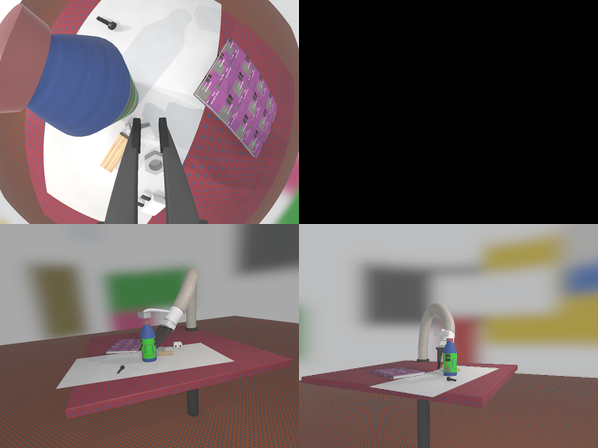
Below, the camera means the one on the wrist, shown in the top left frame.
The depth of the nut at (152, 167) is 16.8 cm.
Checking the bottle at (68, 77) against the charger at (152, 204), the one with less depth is the bottle.
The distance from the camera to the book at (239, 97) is 16.6 cm.
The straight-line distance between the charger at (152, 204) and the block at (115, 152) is 11.5 cm.
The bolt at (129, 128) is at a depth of 15.5 cm.
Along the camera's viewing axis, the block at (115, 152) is 15.8 cm out.
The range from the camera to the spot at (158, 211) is 15.8 cm.
